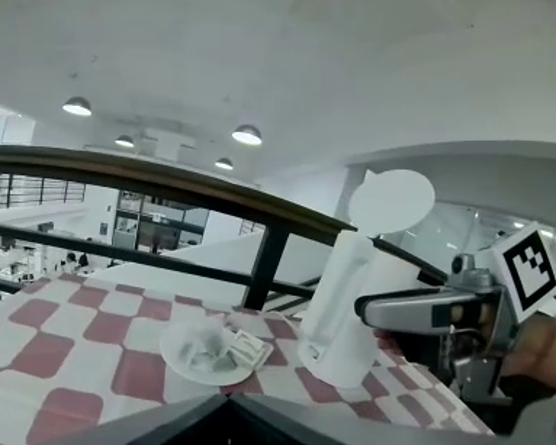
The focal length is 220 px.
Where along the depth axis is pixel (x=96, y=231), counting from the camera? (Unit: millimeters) 5209 mm
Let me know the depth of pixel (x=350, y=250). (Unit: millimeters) 303 mm
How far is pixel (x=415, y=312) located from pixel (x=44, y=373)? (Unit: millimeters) 395 mm
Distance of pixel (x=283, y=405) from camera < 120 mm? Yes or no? Yes
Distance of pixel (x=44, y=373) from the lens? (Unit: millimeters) 114 mm
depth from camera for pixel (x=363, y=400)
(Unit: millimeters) 296 mm
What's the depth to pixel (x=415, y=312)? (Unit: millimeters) 175 mm
